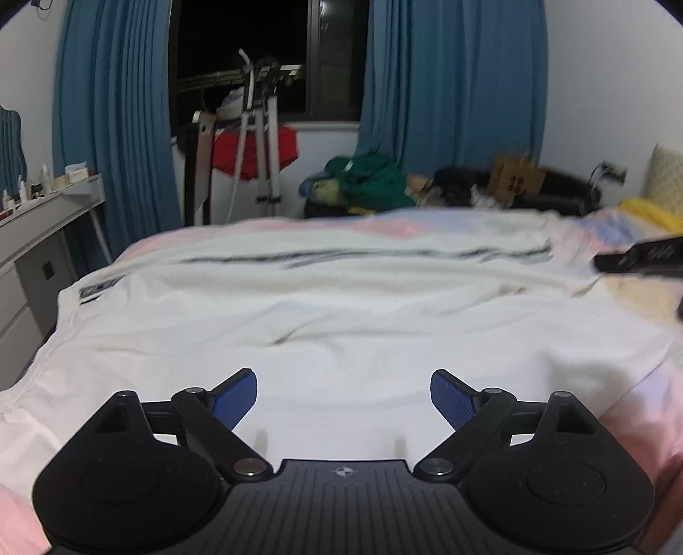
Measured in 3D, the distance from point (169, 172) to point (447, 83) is 1.72 m.
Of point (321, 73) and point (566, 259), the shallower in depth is point (566, 259).
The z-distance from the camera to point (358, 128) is 1.67 m.
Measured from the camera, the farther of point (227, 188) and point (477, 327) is point (227, 188).
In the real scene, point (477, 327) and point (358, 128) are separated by 1.63 m, point to point.
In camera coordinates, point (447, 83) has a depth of 1.56 m.
